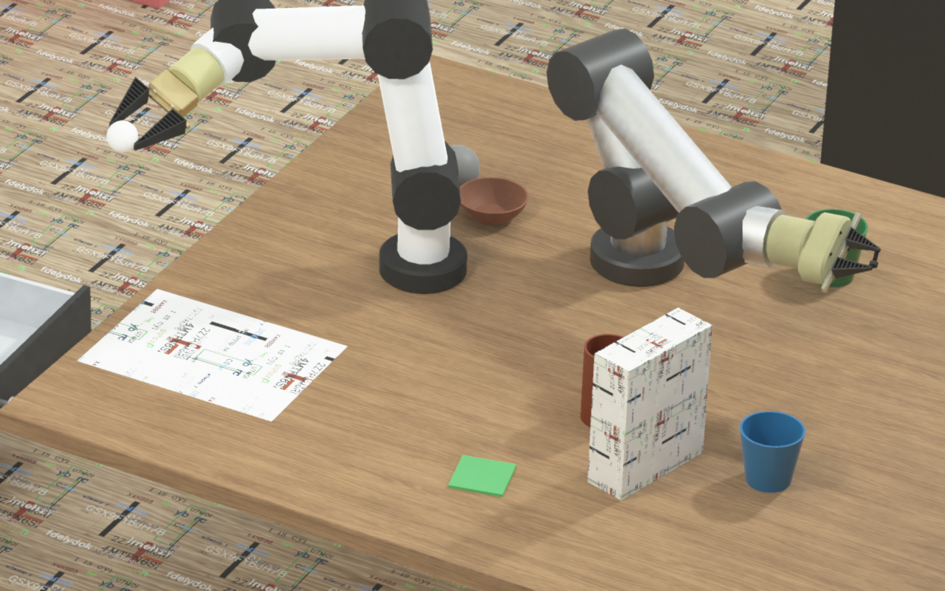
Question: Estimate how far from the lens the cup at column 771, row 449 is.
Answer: 5.09m

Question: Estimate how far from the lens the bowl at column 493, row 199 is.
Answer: 5.74m

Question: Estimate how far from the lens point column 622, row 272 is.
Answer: 5.55m

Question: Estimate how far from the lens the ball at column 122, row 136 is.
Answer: 5.42m

